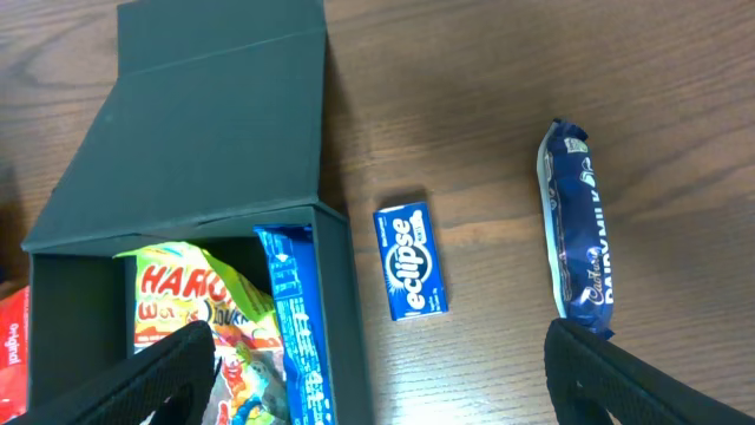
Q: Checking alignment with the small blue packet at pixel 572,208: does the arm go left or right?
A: Right, that's it.
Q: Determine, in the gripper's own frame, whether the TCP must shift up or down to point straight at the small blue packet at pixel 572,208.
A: Move down.
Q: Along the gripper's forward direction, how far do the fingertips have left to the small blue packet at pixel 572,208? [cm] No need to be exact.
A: 16 cm or so.
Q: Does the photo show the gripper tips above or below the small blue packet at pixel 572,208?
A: The gripper tips appear below the small blue packet at pixel 572,208 in the photo.
